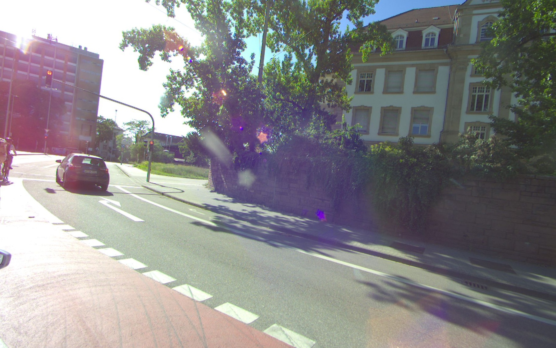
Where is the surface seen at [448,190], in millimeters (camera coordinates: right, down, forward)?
(5359, 274, 9063)

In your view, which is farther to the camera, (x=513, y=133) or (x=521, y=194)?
(x=513, y=133)

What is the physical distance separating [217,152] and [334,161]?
42.9ft

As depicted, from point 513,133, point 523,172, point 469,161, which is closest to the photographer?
point 523,172

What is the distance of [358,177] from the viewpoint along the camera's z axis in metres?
10.6

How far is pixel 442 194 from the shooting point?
9098 millimetres

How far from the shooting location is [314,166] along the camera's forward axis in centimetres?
1201

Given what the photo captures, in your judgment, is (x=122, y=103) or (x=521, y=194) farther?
(x=122, y=103)

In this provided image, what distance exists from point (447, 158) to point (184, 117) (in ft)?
56.8

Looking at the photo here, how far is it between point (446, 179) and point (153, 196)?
41.6 feet

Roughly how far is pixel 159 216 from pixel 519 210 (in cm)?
1057

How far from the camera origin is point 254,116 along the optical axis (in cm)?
1659

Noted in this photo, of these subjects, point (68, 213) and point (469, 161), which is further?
point (469, 161)

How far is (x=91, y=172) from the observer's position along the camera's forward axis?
12615mm

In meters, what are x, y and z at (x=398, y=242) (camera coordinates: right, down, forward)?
(3.76, 1.82, 9.01)

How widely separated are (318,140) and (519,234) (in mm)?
7637

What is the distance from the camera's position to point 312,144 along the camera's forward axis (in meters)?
13.1

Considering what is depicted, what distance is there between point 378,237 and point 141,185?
16.6 m

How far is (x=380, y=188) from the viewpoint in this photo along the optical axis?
393 inches

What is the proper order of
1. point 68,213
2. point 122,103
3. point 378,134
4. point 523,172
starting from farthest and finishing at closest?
point 378,134, point 122,103, point 523,172, point 68,213

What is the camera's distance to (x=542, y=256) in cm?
789

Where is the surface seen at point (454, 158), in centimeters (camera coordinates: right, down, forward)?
(552, -71, 898)

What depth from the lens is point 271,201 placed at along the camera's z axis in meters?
13.9
